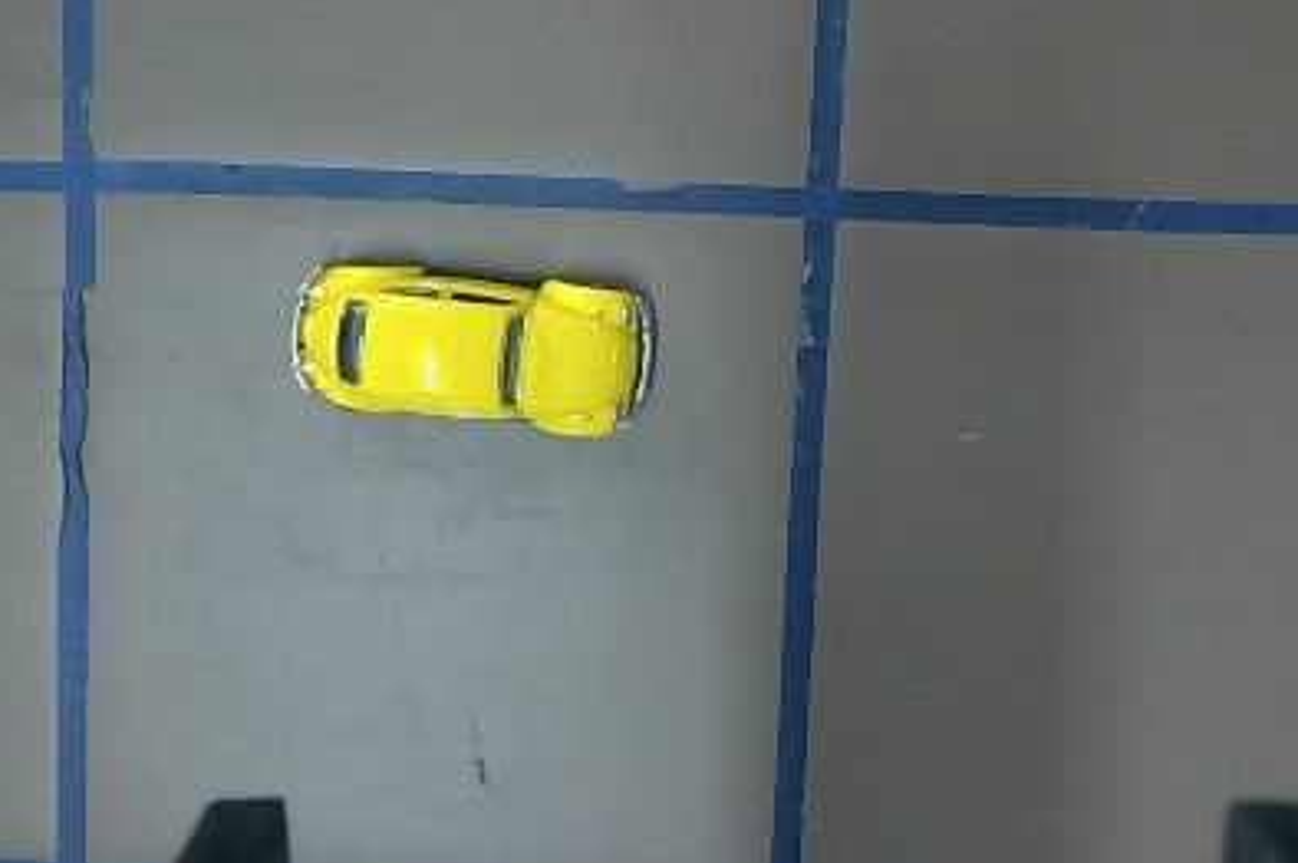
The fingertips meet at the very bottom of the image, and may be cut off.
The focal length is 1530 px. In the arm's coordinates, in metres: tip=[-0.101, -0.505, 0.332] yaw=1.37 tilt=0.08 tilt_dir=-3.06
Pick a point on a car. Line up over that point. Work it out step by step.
Car: at (393, 340)
Where the gripper would land: (694, 421)
Offset right in the picture ≈ -0.090 m
Offset up in the picture ≈ 0.032 m
Picture right, in the arm's axes = (cos(yaw), sin(yaw)) = (cos(1.37), sin(1.37)) = (0.199, 0.980)
Picture up, in the arm's axes = (-sin(yaw), cos(yaw)) = (-0.980, 0.199)
Move = offset right × picture right + offset up × picture up = -0.090 × (0.199, 0.980) + 0.032 × (-0.980, 0.199) = (-0.049, -0.082) m
New position = tip + move = (-0.101, -0.505) + (-0.049, -0.082) = (-0.150, -0.587) m
Length of the move = √((-0.049)² + (-0.082)²) = 0.096 m
Lined up before the move (within 0.02 m)? 0.096 ≥ 0.02, so no
